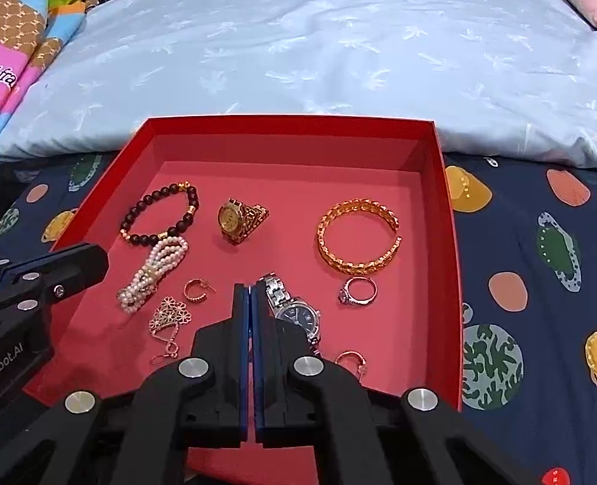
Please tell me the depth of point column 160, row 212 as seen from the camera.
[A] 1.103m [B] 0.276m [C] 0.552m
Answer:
[B]
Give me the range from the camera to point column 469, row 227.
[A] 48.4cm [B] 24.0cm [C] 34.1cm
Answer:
[B]
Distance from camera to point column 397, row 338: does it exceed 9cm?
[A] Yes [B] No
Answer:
[A]
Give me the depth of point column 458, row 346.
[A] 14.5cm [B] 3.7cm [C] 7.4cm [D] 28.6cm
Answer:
[A]
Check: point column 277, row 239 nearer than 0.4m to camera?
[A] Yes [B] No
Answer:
[A]
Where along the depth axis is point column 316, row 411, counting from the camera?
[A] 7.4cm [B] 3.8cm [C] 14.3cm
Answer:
[A]
